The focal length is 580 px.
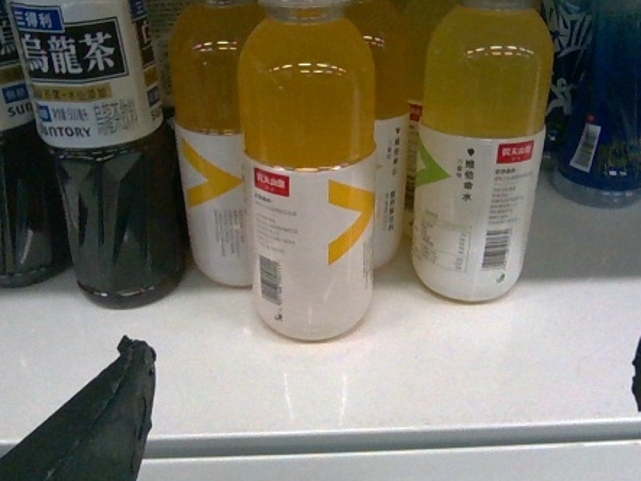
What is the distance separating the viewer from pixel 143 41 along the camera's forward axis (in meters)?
0.28

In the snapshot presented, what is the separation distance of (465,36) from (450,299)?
0.15 metres

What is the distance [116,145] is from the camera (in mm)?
289

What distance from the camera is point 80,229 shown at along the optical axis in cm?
31.4

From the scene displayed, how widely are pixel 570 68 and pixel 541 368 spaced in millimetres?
281

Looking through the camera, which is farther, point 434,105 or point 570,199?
point 570,199

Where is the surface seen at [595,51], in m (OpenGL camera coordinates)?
(0.207, 0.142, -0.418)

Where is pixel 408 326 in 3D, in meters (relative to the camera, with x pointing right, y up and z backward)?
(0.049, -0.047, -0.316)

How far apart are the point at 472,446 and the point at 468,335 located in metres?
0.07

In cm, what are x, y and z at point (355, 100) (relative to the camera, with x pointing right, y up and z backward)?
(1.6, 6.2, -25.0)

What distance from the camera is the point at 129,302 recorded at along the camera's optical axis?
1.084 feet

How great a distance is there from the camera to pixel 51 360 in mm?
302

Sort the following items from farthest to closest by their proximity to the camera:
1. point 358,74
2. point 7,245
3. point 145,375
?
point 7,245 > point 358,74 > point 145,375

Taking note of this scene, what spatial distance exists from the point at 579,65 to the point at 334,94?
30.0 cm

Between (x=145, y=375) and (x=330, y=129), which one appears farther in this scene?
(x=330, y=129)

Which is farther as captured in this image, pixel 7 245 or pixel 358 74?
pixel 7 245

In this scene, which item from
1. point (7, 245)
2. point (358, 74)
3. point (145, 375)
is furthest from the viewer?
point (7, 245)

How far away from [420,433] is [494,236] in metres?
0.11

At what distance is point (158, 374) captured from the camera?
29.0 cm

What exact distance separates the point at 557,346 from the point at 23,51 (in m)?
0.30

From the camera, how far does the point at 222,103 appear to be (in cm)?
28.6

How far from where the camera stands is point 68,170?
29.3 cm

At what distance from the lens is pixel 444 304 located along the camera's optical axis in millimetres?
331
